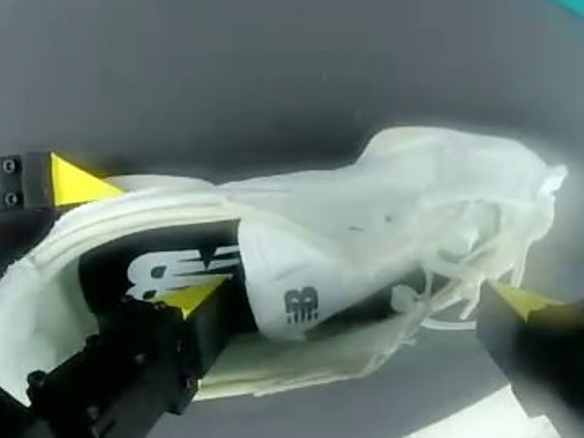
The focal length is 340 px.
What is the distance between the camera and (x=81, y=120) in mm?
159

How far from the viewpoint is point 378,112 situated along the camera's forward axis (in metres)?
0.19

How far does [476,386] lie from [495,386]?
0.03m

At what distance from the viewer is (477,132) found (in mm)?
211

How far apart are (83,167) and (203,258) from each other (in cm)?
9.0

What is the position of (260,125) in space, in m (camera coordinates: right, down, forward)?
(-0.018, -0.050, 0.181)

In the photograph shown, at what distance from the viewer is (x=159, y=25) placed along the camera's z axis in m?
0.16

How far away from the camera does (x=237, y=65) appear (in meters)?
0.17

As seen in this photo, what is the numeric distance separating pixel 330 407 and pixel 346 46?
0.807 feet

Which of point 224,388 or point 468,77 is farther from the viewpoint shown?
point 468,77

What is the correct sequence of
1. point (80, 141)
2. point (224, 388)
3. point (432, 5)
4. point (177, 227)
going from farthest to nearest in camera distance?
point (432, 5) → point (80, 141) → point (177, 227) → point (224, 388)

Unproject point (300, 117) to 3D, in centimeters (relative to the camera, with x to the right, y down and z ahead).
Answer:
(0.4, -5.6, 18.4)

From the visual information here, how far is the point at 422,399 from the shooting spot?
0.25 meters

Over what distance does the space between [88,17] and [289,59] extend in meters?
0.13

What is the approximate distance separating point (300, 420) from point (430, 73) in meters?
0.26

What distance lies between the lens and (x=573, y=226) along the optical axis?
25.8cm

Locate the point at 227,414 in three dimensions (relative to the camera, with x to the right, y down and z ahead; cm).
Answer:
(-5.0, 13.7, 21.0)

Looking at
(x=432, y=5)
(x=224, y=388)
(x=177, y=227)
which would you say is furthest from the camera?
(x=432, y=5)

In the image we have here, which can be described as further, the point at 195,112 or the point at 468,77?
the point at 468,77

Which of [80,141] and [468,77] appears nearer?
[80,141]

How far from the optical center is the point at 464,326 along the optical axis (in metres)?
0.24

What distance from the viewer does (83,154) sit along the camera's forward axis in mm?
163

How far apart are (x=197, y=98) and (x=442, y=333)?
9.18 inches
